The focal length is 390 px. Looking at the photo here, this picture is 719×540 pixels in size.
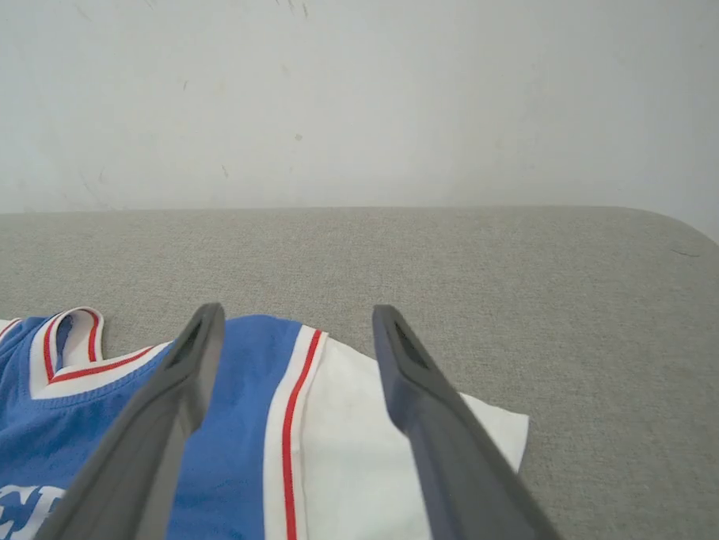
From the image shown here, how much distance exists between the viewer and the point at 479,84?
0.515 m

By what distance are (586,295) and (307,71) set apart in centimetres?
41.1

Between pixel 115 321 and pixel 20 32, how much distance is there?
515mm

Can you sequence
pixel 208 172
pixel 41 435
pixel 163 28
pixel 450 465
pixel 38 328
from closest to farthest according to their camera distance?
pixel 450 465, pixel 41 435, pixel 38 328, pixel 163 28, pixel 208 172

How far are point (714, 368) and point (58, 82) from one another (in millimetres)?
802

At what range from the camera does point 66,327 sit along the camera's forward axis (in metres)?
0.273

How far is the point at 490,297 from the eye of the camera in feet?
1.063

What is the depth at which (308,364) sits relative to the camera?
252 mm

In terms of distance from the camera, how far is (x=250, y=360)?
0.805 feet

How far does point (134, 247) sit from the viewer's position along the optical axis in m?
0.386

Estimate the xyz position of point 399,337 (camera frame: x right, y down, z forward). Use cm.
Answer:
(1.0, 1.7, 10.2)

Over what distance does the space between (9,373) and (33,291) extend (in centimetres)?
11.9

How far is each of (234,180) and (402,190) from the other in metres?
0.266

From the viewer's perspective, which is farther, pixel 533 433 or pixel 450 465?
pixel 533 433

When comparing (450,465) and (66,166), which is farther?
(66,166)

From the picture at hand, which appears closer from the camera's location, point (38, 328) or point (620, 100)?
point (38, 328)

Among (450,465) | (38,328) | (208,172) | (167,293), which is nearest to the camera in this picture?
(450,465)

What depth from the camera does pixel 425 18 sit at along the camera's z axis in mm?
469

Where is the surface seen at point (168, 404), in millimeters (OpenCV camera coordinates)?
(-38, 27, 73)

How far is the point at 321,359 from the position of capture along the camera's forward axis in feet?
0.845

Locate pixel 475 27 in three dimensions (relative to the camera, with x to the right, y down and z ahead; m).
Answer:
(0.135, -0.284, 0.474)

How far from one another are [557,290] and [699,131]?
1.292ft

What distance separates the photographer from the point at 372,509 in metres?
0.195
